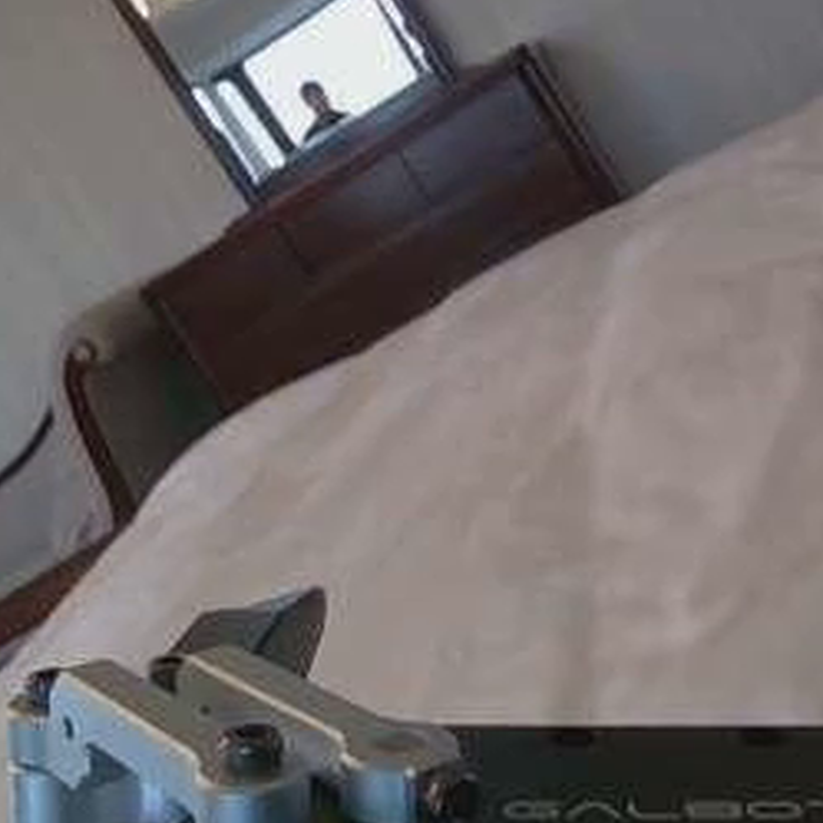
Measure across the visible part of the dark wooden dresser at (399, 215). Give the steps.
Physical size ≈ 114.5 cm
Endpoints: (183, 342), (571, 115)
Size in the image = √((571 − 183)² + (342 − 115)²) = 450 px
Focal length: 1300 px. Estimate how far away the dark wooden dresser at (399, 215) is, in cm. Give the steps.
Distance = focal length × physical size ÷ size in the image = 1300 × 114.5 ÷ 450 = 330.8 cm
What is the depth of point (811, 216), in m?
0.884
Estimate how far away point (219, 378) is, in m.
3.332
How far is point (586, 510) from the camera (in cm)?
65.4
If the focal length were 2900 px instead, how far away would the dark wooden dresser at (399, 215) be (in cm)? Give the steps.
Distance = focal length × physical size ÷ size in the image = 2900 × 114.5 ÷ 450 = 737.9 cm
